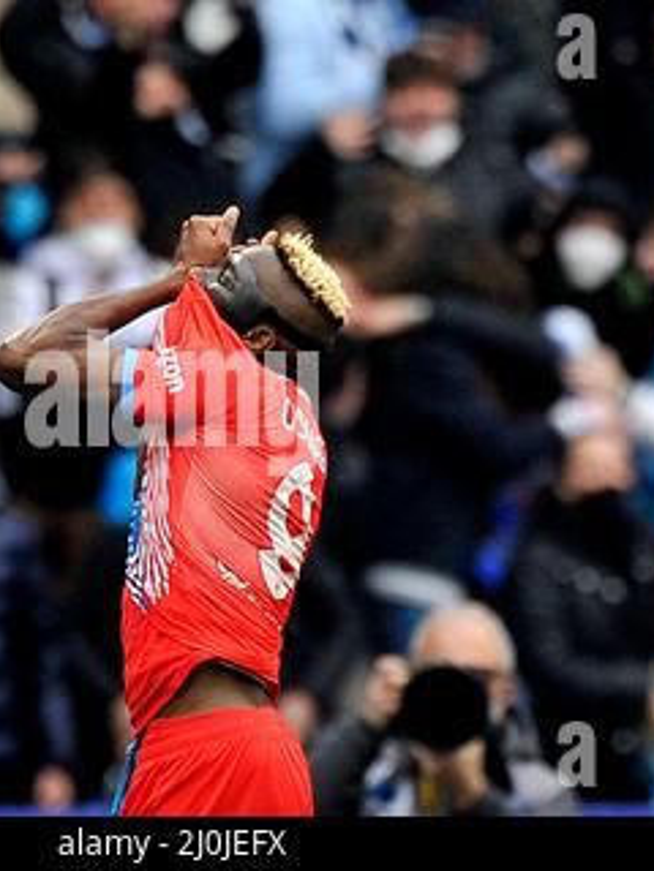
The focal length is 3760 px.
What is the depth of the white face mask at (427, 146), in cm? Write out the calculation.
Endpoints: (381, 149), (463, 138)
True span ~ 29.7 cm
Span in the image = sqrt((463 - 381)**2 + (149 - 138)**2) = 83 px
Distance from the camera = focal length * true span / span in the image = 3760 * 29.7 / 83 = 1345.4 cm
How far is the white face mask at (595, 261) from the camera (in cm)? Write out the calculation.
Endpoints: (555, 254), (627, 254)
True span ~ 25.8 cm
Span in the image = 627 - 555 = 72 px
Distance from the camera = focal length * true span / span in the image = 3760 * 25.8 / 72 = 1347.3 cm
